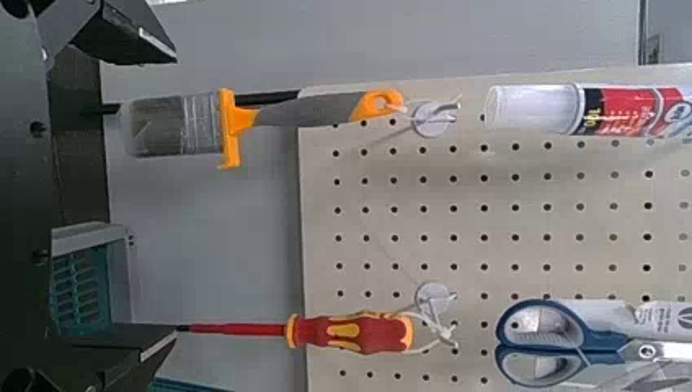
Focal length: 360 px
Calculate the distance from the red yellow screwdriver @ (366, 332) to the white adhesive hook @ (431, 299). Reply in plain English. A straight line from the red yellow screwdriver @ (366, 332) to the white adhesive hook @ (431, 299) would be 11.5 cm long.
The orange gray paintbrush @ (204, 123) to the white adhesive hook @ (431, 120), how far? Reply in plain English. Going straight from the orange gray paintbrush @ (204, 123) to the white adhesive hook @ (431, 120) covers 20.8 cm.
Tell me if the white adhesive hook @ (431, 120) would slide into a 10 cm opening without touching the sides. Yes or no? yes
